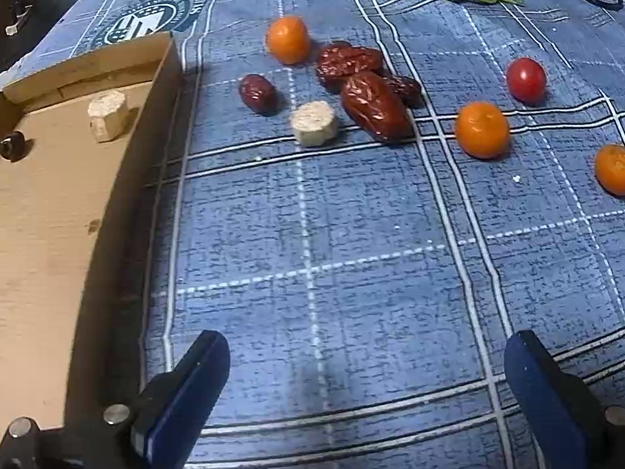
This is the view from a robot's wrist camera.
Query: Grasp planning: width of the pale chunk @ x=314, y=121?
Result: 2.6 centimetres
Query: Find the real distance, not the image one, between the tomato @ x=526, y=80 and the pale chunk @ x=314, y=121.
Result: 14.0 centimetres
